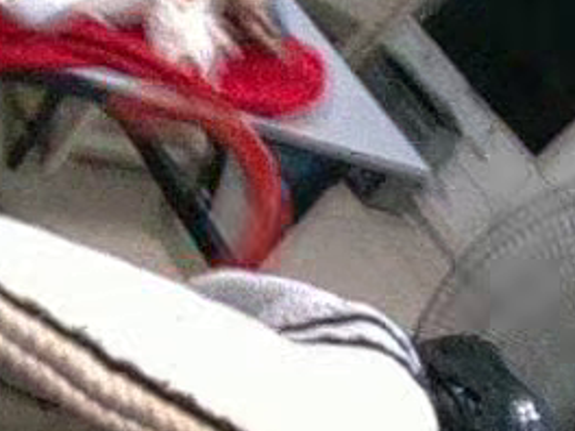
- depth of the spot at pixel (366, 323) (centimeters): 8.5
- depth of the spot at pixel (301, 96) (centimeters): 78.9
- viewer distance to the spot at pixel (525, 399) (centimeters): 7.0
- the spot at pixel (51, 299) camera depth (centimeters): 6.2
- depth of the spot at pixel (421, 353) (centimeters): 8.2
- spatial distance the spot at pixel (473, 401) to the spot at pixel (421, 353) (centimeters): 1.2
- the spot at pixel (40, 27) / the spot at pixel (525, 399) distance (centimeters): 47.5
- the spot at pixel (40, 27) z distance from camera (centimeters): 50.3
